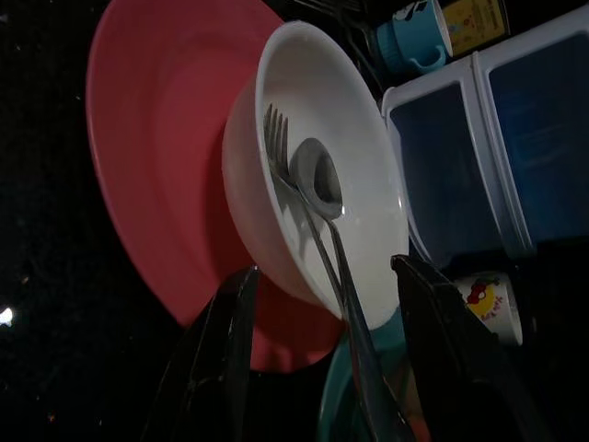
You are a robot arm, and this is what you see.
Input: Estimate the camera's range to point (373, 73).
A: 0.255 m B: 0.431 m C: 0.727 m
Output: B: 0.431 m
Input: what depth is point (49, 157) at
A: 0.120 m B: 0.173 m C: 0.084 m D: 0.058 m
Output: A: 0.120 m
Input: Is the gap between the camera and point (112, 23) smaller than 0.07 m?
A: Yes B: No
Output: B: No
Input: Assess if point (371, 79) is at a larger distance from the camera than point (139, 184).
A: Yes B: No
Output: A: Yes
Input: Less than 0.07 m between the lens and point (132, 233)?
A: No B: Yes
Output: A: No
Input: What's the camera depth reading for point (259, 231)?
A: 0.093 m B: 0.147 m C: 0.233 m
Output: B: 0.147 m
